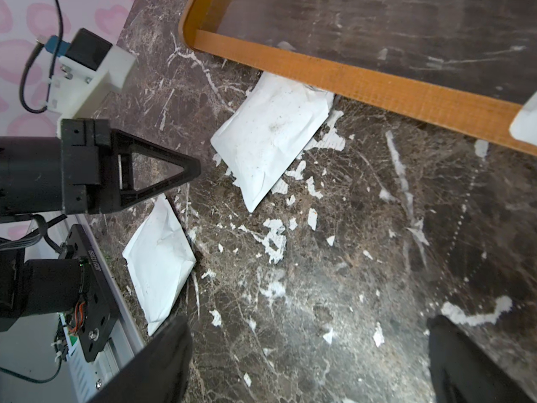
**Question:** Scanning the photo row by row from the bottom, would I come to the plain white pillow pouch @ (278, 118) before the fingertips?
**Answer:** No.

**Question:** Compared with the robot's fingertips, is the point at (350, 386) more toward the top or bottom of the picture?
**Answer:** The point at (350, 386) is closer to the bottom edge than the robot's fingertips.

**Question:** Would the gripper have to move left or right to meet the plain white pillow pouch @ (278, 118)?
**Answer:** I'm going with left.

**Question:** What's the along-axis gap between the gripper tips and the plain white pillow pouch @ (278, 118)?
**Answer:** Approx. 7.5 in.

